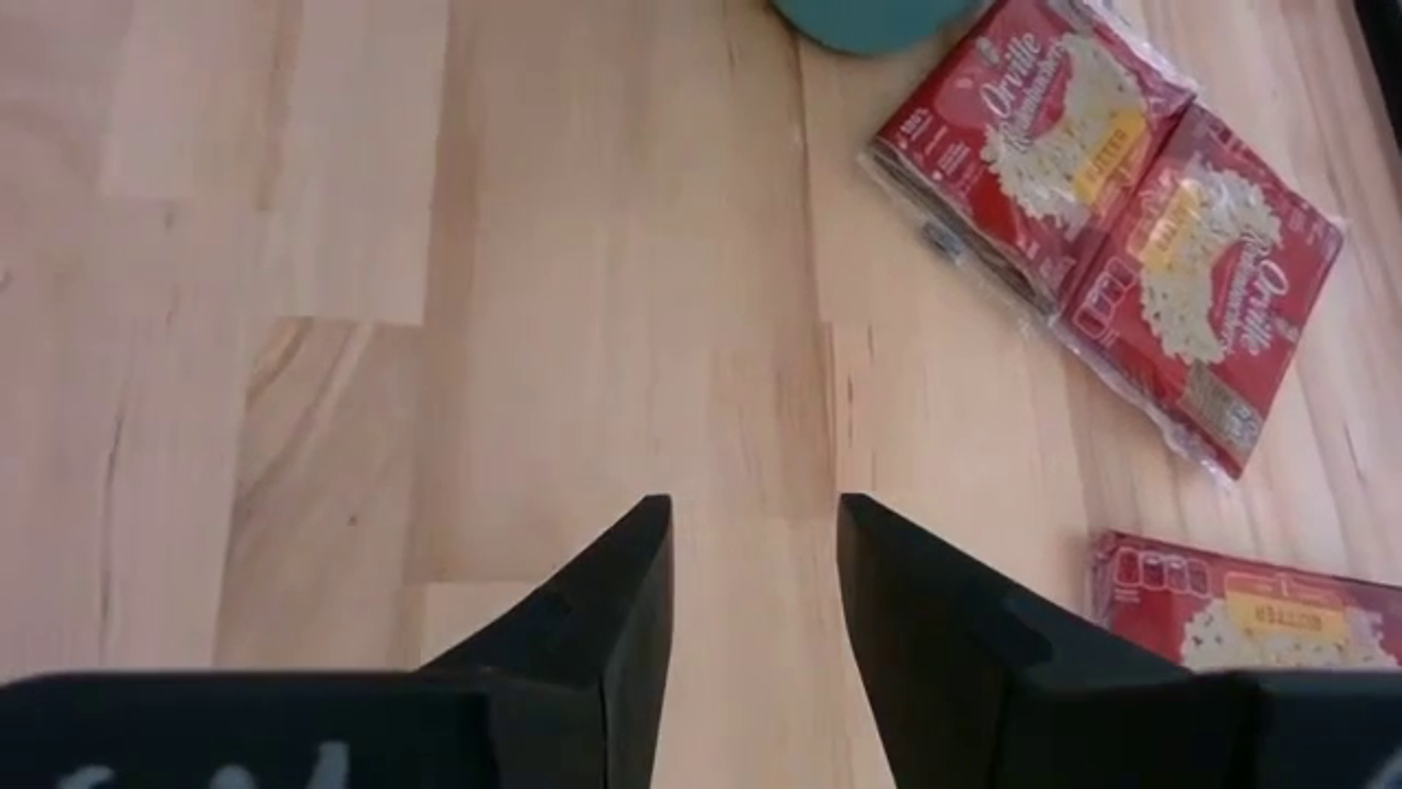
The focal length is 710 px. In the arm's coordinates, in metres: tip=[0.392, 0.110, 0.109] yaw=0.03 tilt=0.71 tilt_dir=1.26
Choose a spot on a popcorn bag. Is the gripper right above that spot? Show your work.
Popcorn bag: pixel (1015, 150)
Spot straight below the gripper: (624, 570)
Error right in the picture ≈ 0.158 m
Error up in the picture ≈ 0.174 m
Picture right, in the arm's axes = (cos(yaw), sin(yaw)) = (cos(0.03), sin(0.03)) = (1.000, 0.030)
Picture up, in the arm's axes = (-sin(yaw), cos(yaw)) = (-0.030, 1.000)
Move = error right · picture right + error up · picture up = 0.158 · (1.000, 0.030) + 0.174 · (-0.030, 1.000) = (0.153, 0.179) m
New position = tip + move = (0.392, 0.110) + (0.153, 0.179) = (0.545, 0.289) m
Length of the move = √(0.153² + 0.179²) = 0.235 m
Lined up (within 0.02 m)? 0.235 ≥ 0.02, so no
